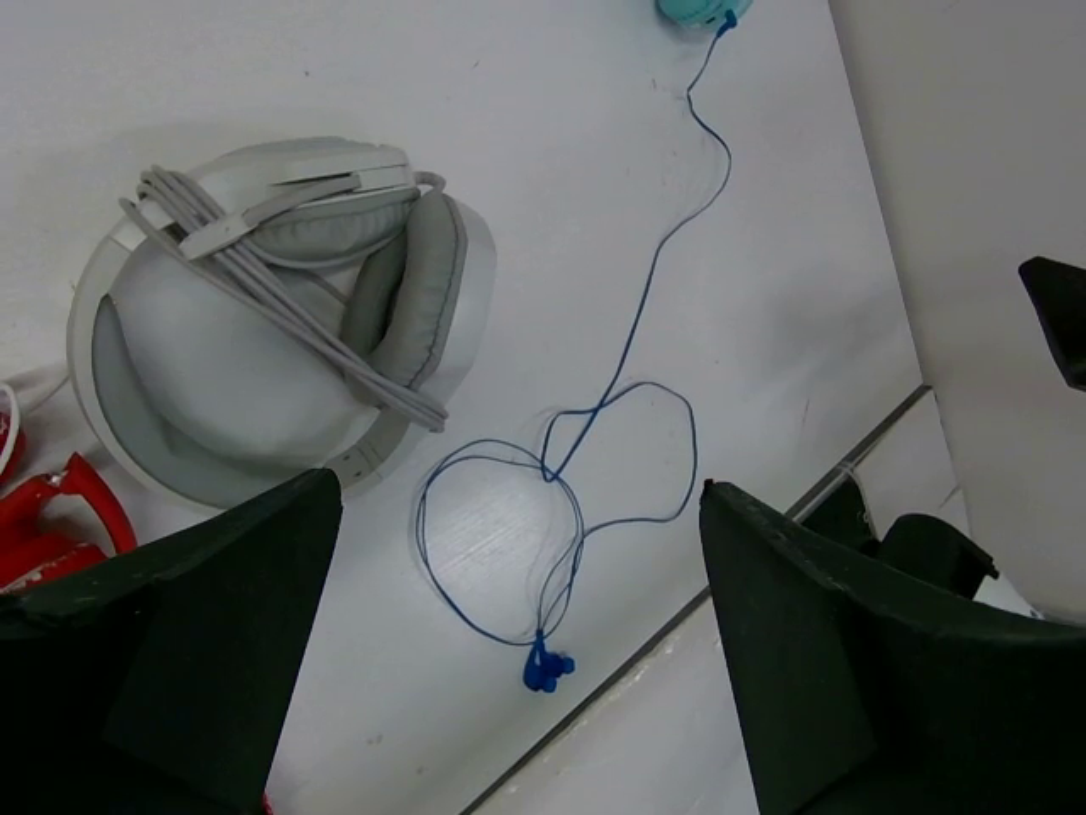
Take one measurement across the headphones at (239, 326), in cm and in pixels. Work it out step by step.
Real size ≈ 18.3 cm
Edges: (69, 352), (490, 288)
Size in the image = √((490 − 69)² + (352 − 288)²) = 426 px
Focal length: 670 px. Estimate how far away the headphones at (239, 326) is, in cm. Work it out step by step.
Depth = focal length × real size ÷ size in the image = 670 × 18.3 ÷ 426 = 28.8 cm
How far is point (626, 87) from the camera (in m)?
0.522
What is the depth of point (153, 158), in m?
0.339
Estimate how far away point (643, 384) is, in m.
0.530
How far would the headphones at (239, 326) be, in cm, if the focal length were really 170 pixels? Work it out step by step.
Depth = focal length × real size ÷ size in the image = 170 × 18.3 ÷ 426 = 7.3 cm
